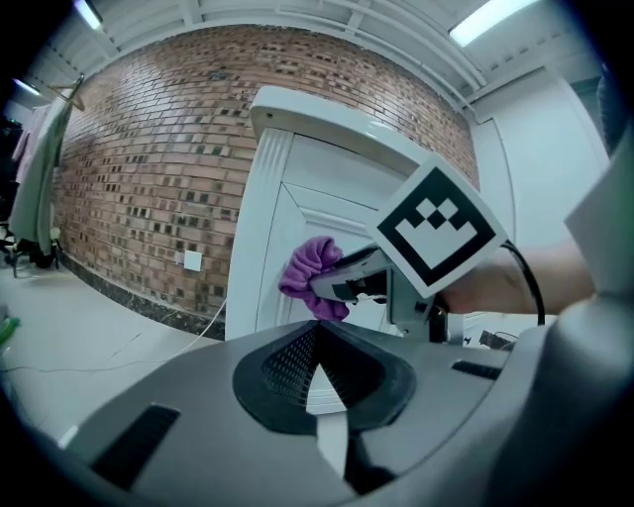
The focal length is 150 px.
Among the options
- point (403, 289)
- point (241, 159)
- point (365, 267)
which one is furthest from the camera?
point (241, 159)

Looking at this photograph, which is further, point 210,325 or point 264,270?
point 210,325

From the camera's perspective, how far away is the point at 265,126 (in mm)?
194

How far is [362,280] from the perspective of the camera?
0.131 meters

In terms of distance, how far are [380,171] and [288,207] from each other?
0.182 m

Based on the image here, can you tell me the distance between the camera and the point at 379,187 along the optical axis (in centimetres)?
24.8

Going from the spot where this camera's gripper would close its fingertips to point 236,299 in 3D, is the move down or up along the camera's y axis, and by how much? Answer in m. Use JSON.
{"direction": "down", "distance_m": 0.023}

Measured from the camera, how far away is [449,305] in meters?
0.103

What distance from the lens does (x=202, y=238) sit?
0.591 metres

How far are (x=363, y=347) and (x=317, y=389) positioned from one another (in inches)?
12.64

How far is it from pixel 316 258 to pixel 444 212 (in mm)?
148

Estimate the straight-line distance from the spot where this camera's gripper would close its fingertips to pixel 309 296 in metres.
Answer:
0.082

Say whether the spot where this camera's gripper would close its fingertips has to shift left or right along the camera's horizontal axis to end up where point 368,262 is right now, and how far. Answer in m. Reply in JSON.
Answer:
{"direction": "right", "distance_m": 0.036}

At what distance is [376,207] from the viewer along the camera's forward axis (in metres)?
0.250

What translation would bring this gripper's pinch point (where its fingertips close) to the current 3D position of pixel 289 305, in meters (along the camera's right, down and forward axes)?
(-0.052, 0.036, 0.120)

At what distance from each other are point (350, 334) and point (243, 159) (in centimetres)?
79.1

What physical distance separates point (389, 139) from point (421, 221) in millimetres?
215

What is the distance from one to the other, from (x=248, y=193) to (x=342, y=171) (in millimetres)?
153

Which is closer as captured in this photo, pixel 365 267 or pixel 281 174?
pixel 365 267

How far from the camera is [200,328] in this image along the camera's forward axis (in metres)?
0.600

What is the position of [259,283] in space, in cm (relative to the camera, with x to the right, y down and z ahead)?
(-8.8, 5.1, 21.5)

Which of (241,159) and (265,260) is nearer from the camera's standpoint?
(265,260)

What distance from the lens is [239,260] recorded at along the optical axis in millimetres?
206

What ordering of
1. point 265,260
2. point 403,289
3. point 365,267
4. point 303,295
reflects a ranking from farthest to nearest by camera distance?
point 265,260
point 303,295
point 365,267
point 403,289

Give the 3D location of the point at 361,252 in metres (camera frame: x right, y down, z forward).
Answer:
(0.058, 0.002, 0.195)

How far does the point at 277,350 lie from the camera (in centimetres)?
6.5

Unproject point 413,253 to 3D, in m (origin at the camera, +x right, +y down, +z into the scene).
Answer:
(0.057, 0.002, 0.081)
